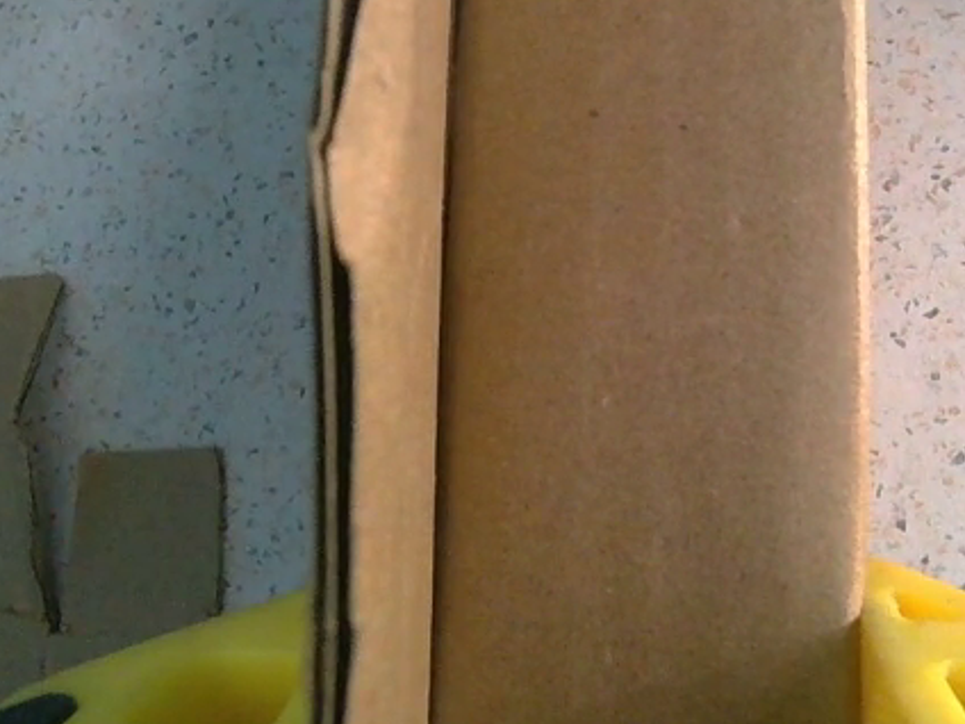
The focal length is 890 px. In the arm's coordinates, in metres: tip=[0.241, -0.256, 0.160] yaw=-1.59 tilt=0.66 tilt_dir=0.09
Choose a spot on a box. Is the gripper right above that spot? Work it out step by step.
Box: at (638, 313)
Spot straight below the gripper: (626, 613)
Error right in the image ≈ 0.003 m
Error up in the image ≈ 0.029 m
Image right, in the arm's axes = (cos(yaw), sin(yaw)) = (cos(-1.59), sin(-1.59)) = (-0.019, -1.000)
Image up, in the arm's axes = (-sin(yaw), cos(yaw)) = (1.000, -0.019)
Move = error right * image right + error up * image up = 0.003 * (-0.019, -1.000) + 0.029 * (1.000, -0.019) = (0.029, -0.004) m
Goal = tip + move = (0.241, -0.256) + (0.029, -0.004) = (0.270, -0.260) m
Length of the move = sqrt(0.029^2 + (-0.004)^2) = 0.029 m
Lined up (within 0.02 m)? 0.029 >= 0.02, so no
